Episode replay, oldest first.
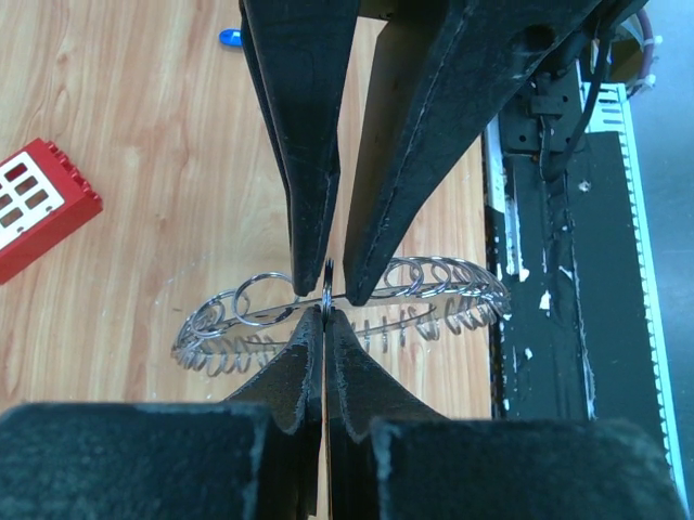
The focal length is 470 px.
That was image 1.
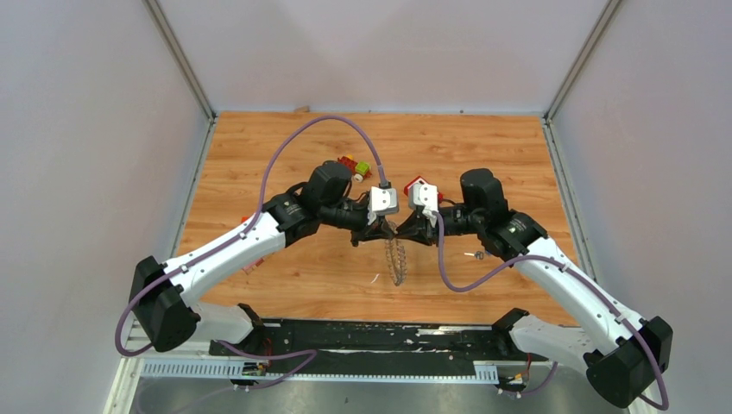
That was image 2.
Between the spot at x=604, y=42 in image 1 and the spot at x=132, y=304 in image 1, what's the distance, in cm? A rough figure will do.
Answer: 40
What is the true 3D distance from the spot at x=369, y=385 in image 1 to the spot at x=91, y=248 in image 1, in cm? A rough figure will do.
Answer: 34
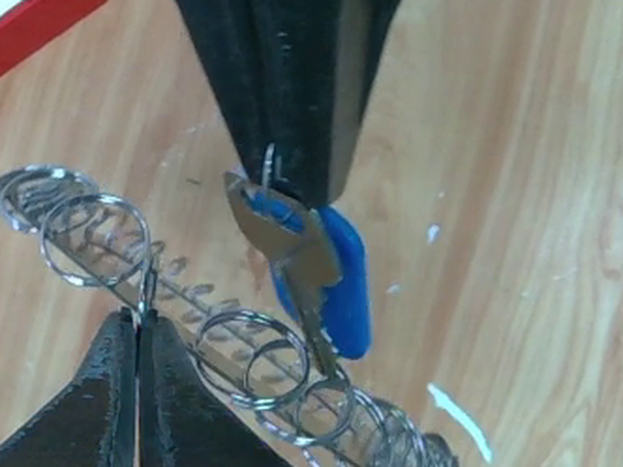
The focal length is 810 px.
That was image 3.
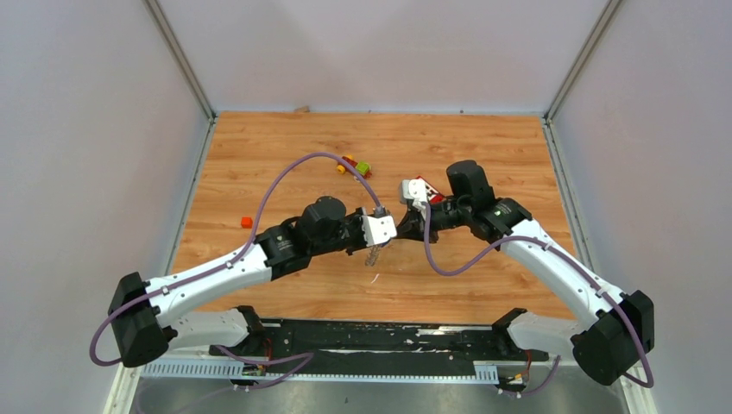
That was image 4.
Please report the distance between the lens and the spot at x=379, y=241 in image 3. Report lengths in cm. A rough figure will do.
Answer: 33
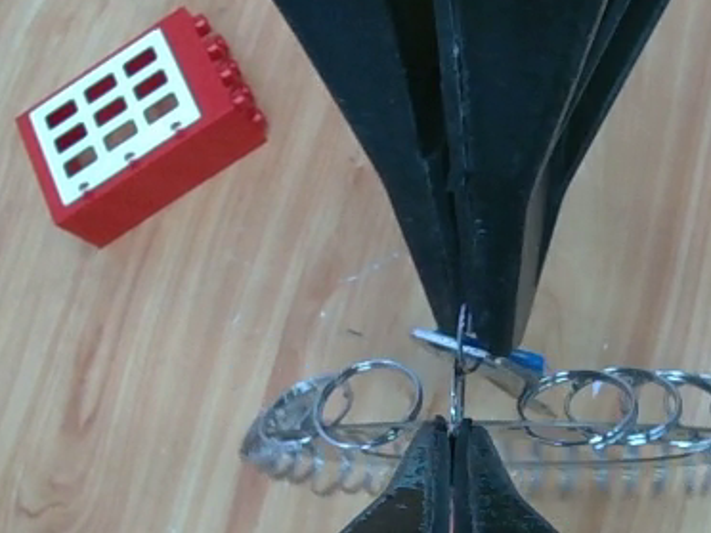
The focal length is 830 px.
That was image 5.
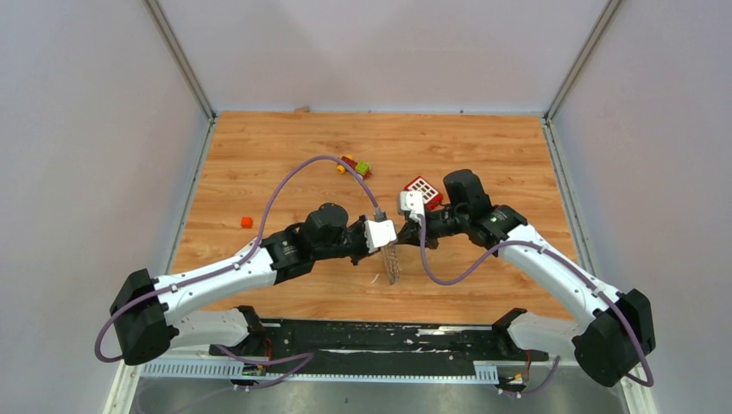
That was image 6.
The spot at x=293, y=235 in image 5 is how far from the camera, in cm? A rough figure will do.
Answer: 37
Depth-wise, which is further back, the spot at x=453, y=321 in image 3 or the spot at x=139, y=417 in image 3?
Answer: spot at x=453, y=321 in image 3
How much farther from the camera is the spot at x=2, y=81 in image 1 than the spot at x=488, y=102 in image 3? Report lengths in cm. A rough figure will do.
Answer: 6
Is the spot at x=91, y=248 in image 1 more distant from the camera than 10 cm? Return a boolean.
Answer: True
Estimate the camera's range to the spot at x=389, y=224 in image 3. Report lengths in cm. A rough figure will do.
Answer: 34
